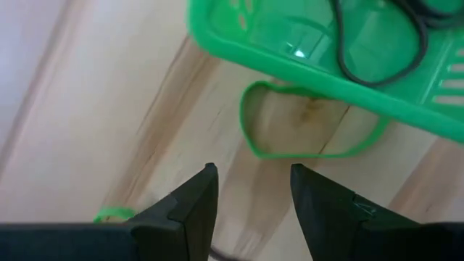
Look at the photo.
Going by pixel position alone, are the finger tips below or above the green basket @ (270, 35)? Below.
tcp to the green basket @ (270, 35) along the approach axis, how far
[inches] Approx. 0.8 in.
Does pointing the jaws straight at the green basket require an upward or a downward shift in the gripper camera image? Up.
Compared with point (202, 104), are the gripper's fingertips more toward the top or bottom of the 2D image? Bottom.
